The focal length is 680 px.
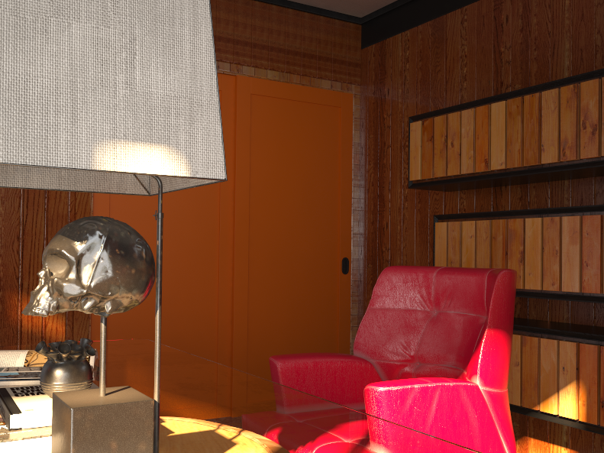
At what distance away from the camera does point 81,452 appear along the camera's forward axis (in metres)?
0.93

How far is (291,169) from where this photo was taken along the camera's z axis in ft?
14.1

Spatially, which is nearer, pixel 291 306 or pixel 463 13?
pixel 463 13

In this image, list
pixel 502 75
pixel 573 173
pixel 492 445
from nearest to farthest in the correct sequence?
pixel 492 445 → pixel 573 173 → pixel 502 75

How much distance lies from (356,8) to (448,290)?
8.59 ft

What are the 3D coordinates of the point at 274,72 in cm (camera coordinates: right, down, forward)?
(-17, -96, 423)

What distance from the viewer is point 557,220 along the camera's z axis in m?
2.85

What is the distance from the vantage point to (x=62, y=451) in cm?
95

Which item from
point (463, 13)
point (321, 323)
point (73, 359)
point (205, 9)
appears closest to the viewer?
point (205, 9)

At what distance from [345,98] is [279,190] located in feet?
2.64

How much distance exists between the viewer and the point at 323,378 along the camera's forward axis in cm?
223

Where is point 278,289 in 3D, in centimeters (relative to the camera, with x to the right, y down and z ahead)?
(-15, 39, 422)

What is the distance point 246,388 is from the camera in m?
1.78

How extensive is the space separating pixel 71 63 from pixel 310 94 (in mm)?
3599

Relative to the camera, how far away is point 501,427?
76.6 inches

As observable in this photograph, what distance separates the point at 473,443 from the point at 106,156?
142 centimetres

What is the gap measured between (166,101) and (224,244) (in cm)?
316

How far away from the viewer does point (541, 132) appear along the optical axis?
2.94 metres

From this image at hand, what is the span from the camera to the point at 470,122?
3.29 m

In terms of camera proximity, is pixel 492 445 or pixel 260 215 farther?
pixel 260 215

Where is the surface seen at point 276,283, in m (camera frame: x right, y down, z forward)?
(-0.16, 0.35, 4.21)

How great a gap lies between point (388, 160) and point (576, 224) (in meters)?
1.68

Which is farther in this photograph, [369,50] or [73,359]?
[369,50]
